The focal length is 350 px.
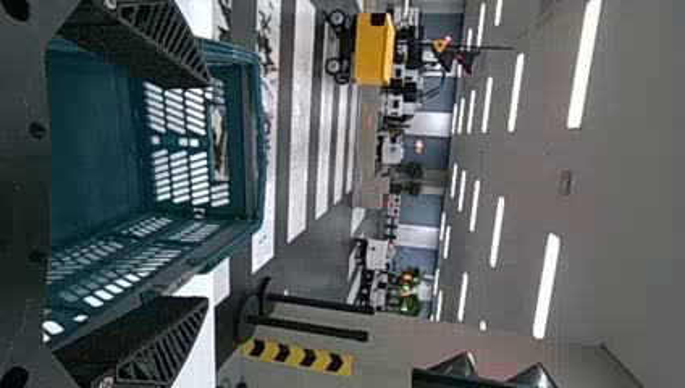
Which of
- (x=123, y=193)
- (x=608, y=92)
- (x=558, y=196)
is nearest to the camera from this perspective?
(x=123, y=193)

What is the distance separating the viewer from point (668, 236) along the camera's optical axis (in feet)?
7.177

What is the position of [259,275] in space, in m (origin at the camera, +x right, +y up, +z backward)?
(-0.644, -0.644, -2.706)

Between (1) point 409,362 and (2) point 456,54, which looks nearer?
(1) point 409,362

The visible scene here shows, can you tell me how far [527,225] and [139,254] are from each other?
5152mm

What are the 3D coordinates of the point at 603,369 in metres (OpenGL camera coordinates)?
(1.823, -1.239, -2.427)

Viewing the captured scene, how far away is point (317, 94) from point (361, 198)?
3254mm

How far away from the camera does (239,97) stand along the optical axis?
14.97 inches

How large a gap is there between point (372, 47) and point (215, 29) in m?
2.388

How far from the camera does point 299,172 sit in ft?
11.239

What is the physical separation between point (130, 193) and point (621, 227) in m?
3.286

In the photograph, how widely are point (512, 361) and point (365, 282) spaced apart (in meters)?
6.985

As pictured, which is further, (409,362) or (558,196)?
(558,196)

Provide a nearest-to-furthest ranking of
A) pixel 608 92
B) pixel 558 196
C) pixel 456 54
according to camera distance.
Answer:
pixel 608 92 < pixel 558 196 < pixel 456 54

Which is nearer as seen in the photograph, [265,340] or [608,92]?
[265,340]

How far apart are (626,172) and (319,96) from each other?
2.826 metres

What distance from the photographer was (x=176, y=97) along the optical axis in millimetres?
404

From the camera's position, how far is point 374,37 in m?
3.830

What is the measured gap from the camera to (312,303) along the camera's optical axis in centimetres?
276.7

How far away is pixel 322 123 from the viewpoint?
13.273ft

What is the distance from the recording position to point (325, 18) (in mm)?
3758

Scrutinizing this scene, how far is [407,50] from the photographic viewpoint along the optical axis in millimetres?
8920

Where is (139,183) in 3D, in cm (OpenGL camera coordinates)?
(-24.9, 1.1, -42.8)
